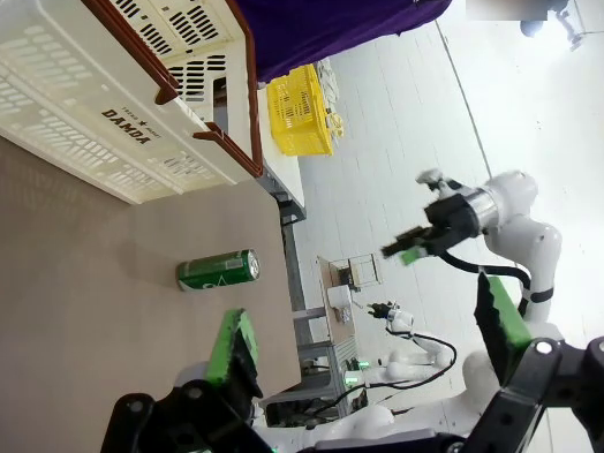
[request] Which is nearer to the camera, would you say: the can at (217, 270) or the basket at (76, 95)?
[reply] basket
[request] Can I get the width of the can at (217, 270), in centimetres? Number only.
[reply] 4.9
